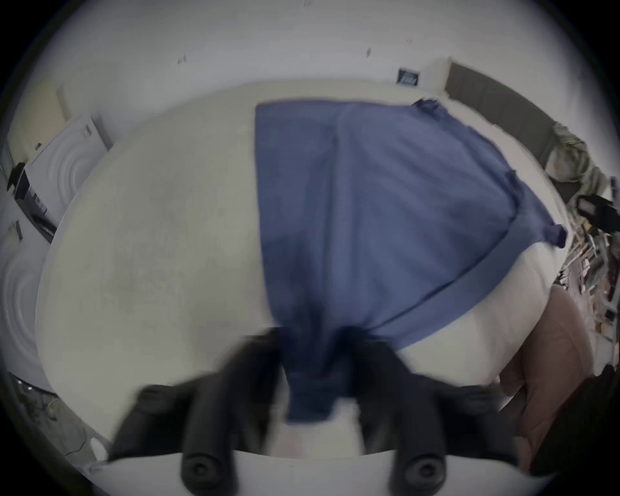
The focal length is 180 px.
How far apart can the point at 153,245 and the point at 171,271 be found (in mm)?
51

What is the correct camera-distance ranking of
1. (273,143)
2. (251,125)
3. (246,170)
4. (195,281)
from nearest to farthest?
(195,281) < (246,170) < (273,143) < (251,125)

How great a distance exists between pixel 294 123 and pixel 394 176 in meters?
0.204

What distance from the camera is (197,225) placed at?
162mm

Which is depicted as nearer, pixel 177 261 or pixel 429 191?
pixel 177 261

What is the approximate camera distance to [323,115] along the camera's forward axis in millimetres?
299

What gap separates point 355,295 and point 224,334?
10.4 centimetres

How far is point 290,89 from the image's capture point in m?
0.422

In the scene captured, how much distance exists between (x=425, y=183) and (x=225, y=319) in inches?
11.16

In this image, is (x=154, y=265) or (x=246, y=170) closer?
(x=154, y=265)

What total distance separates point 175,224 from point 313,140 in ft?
0.740

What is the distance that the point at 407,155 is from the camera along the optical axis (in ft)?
0.804

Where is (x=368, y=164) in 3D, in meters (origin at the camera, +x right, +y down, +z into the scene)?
(0.080, -0.115, 0.227)

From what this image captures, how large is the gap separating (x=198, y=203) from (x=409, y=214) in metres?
0.239

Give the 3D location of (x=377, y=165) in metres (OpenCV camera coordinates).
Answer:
(0.093, -0.115, 0.228)

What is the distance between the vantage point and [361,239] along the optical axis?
0.531ft

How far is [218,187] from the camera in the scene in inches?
7.41

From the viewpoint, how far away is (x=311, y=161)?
0.723 ft

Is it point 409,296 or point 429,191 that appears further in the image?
point 429,191

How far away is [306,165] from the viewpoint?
0.668 ft

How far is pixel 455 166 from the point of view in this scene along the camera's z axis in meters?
0.245

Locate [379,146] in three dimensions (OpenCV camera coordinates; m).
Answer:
(0.109, -0.161, 0.249)

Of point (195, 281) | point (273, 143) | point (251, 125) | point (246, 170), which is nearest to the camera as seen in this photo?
point (195, 281)
